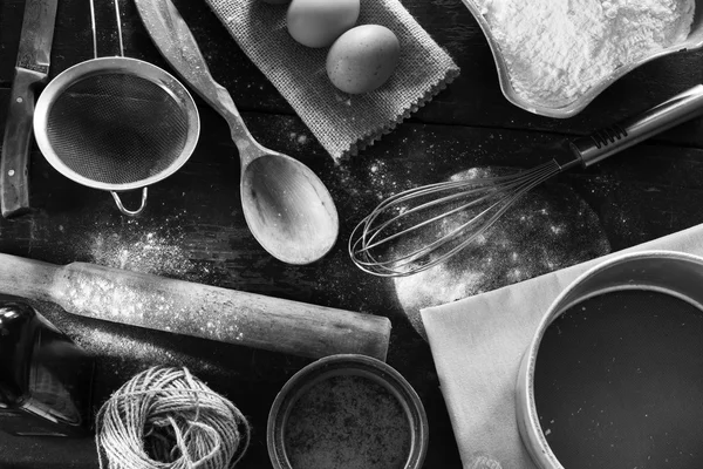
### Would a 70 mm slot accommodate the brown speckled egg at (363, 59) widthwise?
Yes.

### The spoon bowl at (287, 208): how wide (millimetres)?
62

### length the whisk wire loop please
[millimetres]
169

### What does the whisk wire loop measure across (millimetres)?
55

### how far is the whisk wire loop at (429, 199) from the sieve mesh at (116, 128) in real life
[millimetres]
236

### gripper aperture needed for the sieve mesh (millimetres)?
101

